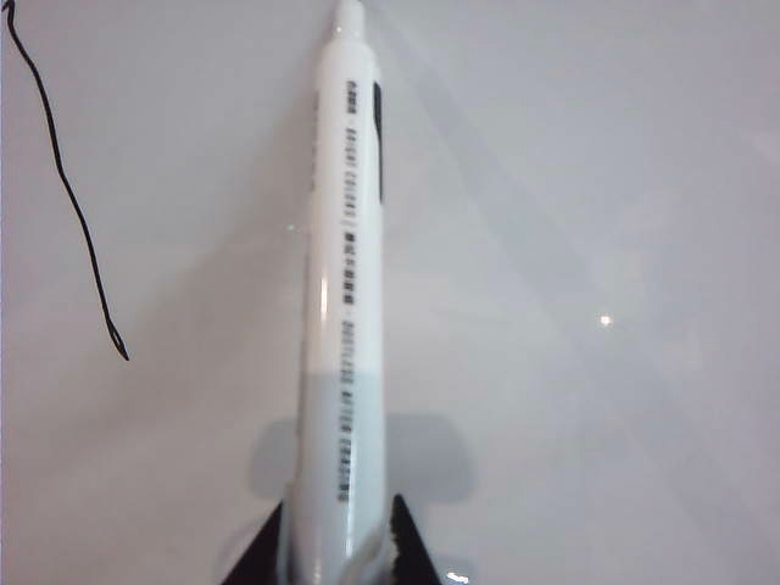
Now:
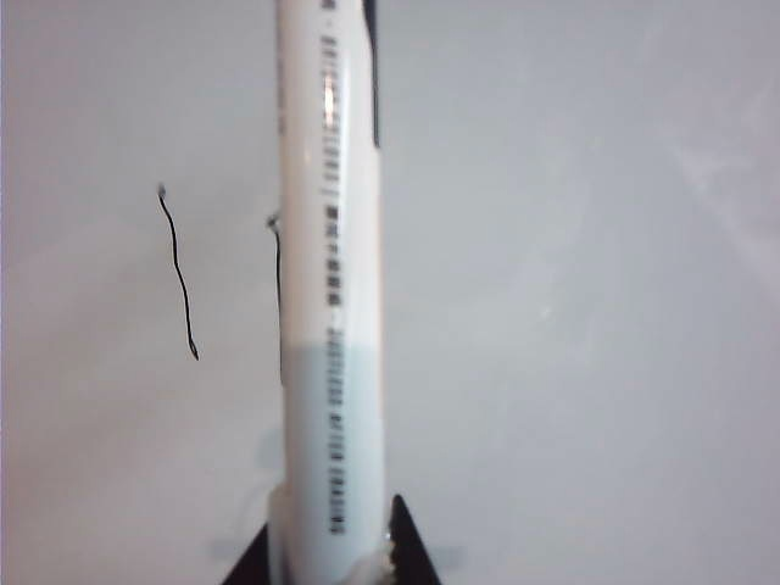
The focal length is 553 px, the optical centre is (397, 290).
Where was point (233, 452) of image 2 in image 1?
[208, 520]
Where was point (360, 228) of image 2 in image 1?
moved
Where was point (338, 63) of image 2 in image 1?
moved
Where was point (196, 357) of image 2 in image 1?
[126, 358]
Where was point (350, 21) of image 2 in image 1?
moved
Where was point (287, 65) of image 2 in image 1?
moved
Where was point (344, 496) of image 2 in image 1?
moved
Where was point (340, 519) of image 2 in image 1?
moved
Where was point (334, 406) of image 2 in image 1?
moved
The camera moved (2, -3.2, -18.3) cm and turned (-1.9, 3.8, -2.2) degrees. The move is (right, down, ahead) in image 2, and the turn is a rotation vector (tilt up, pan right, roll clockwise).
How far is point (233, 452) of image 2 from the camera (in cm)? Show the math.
Match in image 1: (208, 520)
Lens distortion: small
Corrected for the turn = (208, 520) rotated by (1.9, -3.8, 2.2) degrees = (160, 496)
Parallax in x = 160 − 233 = -73 px
Pixels from centre = 160 − 397 = -237 px
Depth = (focal length × move right − pixels from centre × move ahead) ÷ parallax = (553 × 2 − (-237) × (-18.3)) ÷ (-73) = (1106 − 4337.1) ÷ (-73) = -3231.1 ÷ (-73) = 44.3 cm
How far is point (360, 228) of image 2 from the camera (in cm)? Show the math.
Match in image 1: it moved, so can't triangulate
Depth ≈ 7.7 cm
